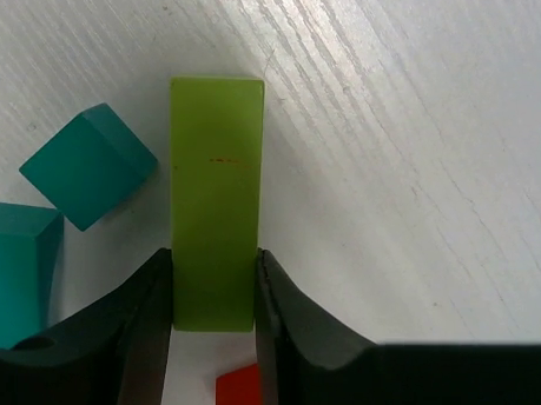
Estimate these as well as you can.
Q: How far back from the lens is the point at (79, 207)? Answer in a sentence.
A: The camera is separated from the point at (79, 207) by 128 mm.
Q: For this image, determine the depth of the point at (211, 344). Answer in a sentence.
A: The depth of the point at (211, 344) is 174 mm.
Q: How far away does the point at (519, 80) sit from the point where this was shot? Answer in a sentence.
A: Looking through the camera, the point at (519, 80) is about 153 mm away.
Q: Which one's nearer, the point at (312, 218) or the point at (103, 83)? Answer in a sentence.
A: Comparing how far the point at (312, 218) and the point at (103, 83) are from the camera, the nearer is the point at (103, 83).
